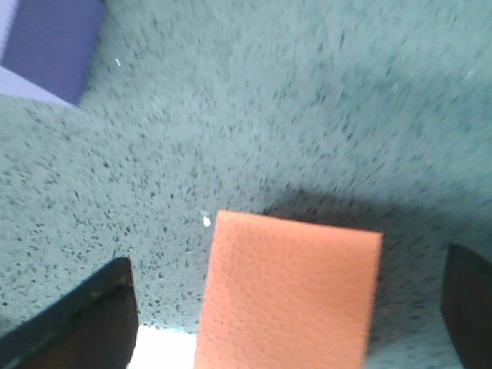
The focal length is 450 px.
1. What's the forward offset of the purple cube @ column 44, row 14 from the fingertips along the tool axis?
122 mm
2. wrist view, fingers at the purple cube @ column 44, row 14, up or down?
up
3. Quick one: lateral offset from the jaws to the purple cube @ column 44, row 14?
left by 112 mm
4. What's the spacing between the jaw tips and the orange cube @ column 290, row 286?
51 mm
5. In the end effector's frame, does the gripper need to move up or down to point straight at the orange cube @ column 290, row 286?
down
